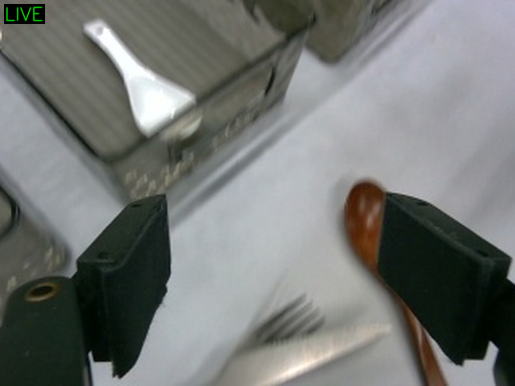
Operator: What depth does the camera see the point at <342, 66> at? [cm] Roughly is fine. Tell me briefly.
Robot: 30 cm, roughly.
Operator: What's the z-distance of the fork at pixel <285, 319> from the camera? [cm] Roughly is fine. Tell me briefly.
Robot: Roughly 21 cm.
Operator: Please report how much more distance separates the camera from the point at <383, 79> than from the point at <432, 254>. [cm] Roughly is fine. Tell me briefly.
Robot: 22 cm behind.
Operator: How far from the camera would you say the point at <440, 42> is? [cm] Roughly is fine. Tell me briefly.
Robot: 33 cm.
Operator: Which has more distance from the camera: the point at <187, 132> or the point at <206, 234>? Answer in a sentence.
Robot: The point at <206, 234> is the more distant one.
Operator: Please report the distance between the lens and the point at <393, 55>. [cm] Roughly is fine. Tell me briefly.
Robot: 31 cm or so.
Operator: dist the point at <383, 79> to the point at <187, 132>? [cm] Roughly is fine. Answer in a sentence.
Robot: It comes to 20 cm.
